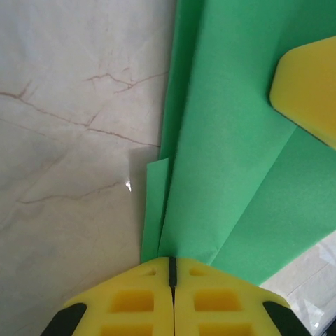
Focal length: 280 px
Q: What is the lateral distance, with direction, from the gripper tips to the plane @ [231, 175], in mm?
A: Right by 18 millimeters.
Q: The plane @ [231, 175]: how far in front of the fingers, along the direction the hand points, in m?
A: 0.009 meters.
